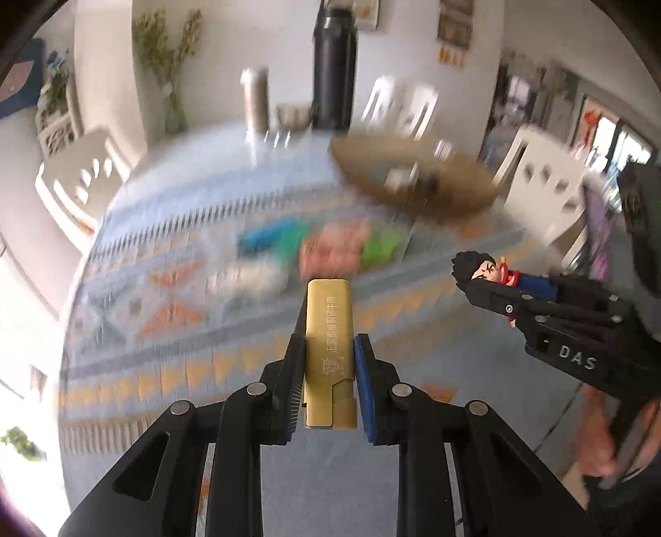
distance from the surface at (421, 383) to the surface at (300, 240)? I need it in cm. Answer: roughly 18.3 centimetres
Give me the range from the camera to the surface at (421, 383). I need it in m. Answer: Its depth is about 0.181 metres.
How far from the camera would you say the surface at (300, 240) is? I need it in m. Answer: About 0.267 metres from the camera.
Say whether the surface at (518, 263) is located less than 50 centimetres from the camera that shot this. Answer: yep
